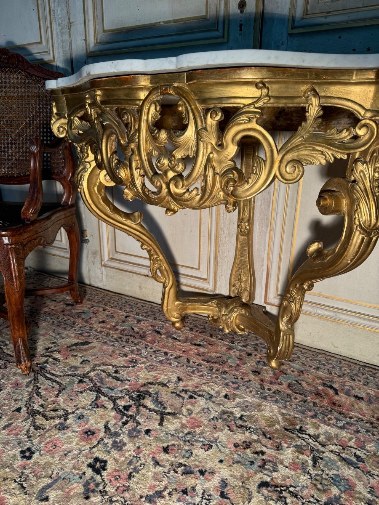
From end to end, how long is the carved cabriole leg located at (129, 227)? Give it in meters. Roughly is fine.
Answer: 0.7
Can u tell how long the chair leg located at (74, 259) is
Give it in meters. Roughly is fine.
Answer: 0.3
the carved rosette located at (229, 314) broader than 0.075 metres
Return a boolean.
Answer: true
